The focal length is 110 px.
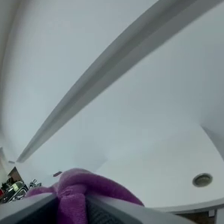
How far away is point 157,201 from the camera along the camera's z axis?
0.310 meters

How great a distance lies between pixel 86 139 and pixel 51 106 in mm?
508

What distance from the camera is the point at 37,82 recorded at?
110.6cm

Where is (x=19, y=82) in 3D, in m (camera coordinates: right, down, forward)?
(-1.288, -0.514, 1.298)

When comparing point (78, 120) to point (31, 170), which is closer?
point (78, 120)

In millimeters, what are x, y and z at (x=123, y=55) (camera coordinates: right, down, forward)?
(97, -401, 827)

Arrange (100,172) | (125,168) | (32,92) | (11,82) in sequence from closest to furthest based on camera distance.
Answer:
(125,168), (100,172), (32,92), (11,82)

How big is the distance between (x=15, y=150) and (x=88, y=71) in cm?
265.0

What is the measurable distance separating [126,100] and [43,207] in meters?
0.859

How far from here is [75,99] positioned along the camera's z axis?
1093 millimetres

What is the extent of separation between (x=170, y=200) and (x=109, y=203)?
0.342 m

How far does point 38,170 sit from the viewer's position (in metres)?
1.807

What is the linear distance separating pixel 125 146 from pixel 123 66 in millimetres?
616

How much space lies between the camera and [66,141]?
1267 mm

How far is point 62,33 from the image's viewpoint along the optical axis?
0.852m

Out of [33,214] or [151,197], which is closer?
[33,214]

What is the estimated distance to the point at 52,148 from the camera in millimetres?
1434

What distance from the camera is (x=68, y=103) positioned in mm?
1128

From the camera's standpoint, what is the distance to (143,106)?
839 millimetres

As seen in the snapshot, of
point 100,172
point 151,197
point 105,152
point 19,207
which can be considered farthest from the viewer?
point 105,152

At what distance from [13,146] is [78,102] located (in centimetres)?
233.2

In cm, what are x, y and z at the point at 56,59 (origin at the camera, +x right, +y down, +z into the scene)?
(-45.9, -49.5, 92.8)

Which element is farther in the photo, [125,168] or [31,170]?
[31,170]
